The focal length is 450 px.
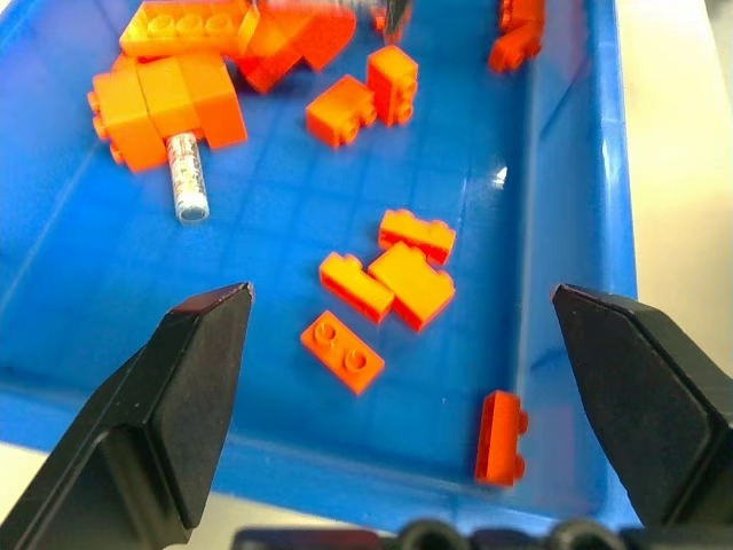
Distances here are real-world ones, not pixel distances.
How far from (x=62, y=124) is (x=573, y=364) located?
0.21 metres

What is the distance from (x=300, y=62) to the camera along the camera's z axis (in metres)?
0.23

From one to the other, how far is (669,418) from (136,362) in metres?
0.08

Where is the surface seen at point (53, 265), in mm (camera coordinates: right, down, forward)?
(-127, -4, 182)

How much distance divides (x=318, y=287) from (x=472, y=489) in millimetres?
92

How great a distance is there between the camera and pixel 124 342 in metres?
0.17

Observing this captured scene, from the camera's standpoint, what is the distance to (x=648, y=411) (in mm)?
69

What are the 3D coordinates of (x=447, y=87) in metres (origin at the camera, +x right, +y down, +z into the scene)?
(0.042, -0.098, 0.234)

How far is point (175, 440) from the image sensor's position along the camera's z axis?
2.50 inches

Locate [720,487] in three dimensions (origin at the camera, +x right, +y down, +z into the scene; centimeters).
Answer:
(4.6, 2.8, 5.8)

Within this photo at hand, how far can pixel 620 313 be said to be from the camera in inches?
3.05

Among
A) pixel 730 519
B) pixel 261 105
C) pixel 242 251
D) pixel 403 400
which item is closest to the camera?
pixel 730 519

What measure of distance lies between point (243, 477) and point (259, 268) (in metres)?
0.10

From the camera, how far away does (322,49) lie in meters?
0.23

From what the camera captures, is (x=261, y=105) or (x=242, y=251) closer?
(x=242, y=251)

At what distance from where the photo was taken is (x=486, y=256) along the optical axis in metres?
0.19

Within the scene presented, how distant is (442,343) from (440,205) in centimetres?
6.4

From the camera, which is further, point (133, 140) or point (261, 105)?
point (261, 105)

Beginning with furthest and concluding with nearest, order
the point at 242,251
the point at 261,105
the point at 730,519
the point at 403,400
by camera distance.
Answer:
the point at 261,105
the point at 242,251
the point at 403,400
the point at 730,519

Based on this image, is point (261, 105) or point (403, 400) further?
point (261, 105)

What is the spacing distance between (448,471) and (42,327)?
0.16 meters

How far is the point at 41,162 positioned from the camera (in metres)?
0.18

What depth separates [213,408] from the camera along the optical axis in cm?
7.8
